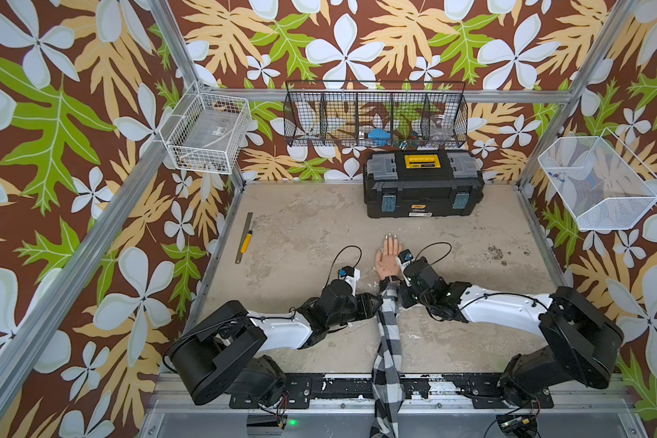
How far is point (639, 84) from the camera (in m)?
0.727
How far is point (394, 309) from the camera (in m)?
0.855
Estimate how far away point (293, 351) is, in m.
0.825
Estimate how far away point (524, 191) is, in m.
1.274
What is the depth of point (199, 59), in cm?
87.8
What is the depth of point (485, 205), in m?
1.159
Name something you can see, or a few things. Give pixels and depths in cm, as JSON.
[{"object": "black base rail", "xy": [484, 389], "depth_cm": 76.2}, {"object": "blue object in basket", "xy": [376, 135], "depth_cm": 96.1}, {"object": "white mesh basket", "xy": [603, 185], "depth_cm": 83.5}, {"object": "black toolbox yellow handle", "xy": [397, 183], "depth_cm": 98.5}, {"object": "black wire basket", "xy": [358, 113], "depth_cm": 99.3}, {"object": "white wire basket", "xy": [201, 132], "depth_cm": 86.9}]
